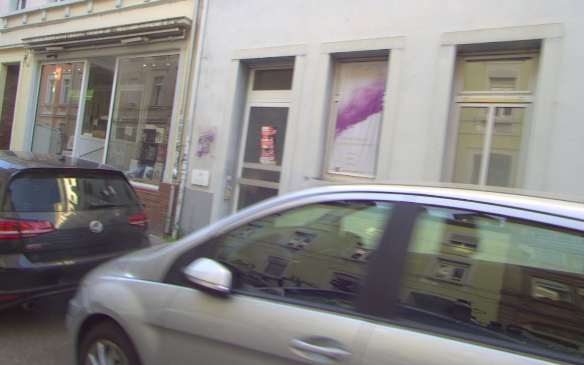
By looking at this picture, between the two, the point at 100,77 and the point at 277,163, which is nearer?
the point at 277,163

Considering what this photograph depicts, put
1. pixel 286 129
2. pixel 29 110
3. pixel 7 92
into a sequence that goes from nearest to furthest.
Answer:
pixel 286 129
pixel 29 110
pixel 7 92

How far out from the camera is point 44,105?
11.1 meters

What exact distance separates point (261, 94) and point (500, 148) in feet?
13.0

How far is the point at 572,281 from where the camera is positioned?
7.32 feet

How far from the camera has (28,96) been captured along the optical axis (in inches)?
431

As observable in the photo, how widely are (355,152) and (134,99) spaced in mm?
25903

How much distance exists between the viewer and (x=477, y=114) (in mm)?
5522

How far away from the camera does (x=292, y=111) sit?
625 cm

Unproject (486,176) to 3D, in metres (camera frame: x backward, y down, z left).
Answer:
(-5.04, -0.07, -2.51)

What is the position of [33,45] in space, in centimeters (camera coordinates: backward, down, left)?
(-1063, -355, 693)

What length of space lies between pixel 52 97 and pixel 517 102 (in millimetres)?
11599

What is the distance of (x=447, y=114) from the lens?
504 cm

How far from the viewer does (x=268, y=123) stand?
22.8 feet

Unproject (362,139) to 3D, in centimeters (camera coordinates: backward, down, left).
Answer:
(-592, -63, -107)

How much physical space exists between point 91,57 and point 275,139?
567cm

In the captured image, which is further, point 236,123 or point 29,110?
point 29,110

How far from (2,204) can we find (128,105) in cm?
2735

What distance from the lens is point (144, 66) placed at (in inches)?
377

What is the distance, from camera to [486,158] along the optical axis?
5.02 metres

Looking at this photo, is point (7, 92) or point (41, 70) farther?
point (7, 92)

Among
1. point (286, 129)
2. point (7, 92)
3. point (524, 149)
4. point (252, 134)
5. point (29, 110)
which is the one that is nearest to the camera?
point (524, 149)

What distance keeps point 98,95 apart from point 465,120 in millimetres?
11777
